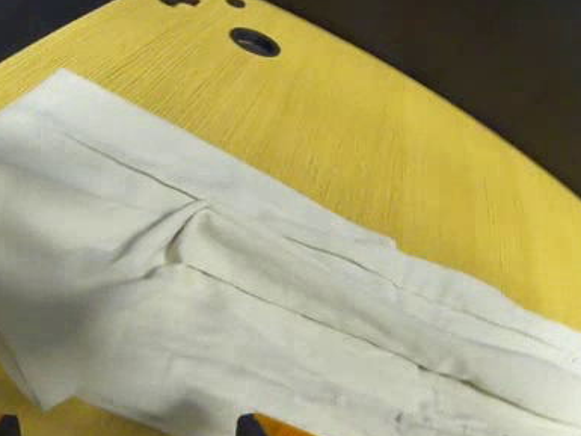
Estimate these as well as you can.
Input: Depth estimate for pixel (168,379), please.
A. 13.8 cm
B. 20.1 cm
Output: B
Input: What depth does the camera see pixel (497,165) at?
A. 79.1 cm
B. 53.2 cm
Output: B
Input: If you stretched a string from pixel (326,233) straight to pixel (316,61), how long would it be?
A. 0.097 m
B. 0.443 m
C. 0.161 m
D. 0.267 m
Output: D
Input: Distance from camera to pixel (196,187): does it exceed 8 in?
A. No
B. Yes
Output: B
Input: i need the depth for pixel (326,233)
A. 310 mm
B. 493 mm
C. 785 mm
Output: A
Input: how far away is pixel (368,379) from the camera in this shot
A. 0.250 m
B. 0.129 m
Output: A
